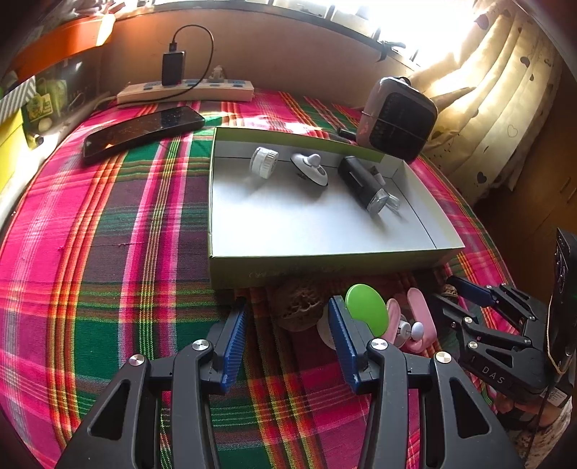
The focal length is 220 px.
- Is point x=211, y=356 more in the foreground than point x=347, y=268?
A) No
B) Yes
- B
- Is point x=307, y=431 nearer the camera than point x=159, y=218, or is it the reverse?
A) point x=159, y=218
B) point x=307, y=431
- B
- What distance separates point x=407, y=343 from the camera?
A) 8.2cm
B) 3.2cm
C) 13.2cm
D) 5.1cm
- C
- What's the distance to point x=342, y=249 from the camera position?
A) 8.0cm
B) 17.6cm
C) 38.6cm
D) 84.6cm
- B
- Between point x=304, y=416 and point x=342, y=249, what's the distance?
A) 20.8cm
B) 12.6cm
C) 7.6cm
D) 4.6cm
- B
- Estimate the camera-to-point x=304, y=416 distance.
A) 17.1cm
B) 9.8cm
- B
